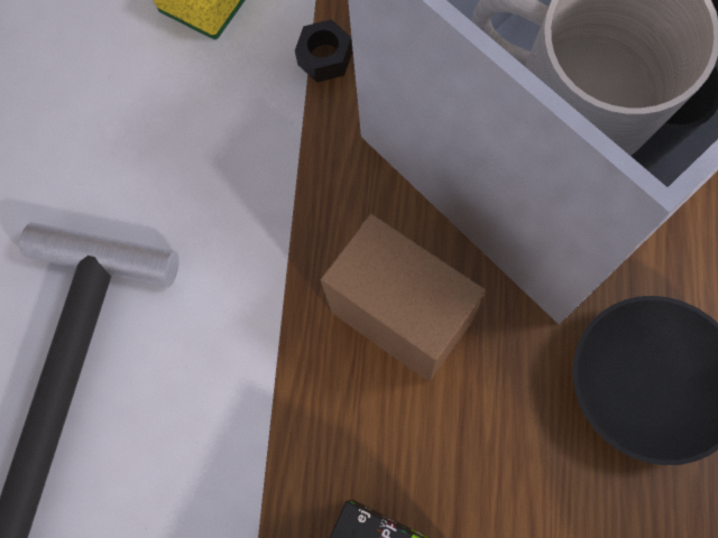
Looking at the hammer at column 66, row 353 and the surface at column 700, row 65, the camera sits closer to the surface at column 700, row 65.
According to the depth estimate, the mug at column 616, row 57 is 453 mm from the camera.
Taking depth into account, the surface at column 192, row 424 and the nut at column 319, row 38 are 306 mm apart.
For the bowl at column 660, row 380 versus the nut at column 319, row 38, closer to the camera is the bowl.
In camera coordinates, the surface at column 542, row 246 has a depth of 448 mm.
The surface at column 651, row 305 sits 501 mm from the camera.
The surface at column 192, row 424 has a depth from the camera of 519 mm.
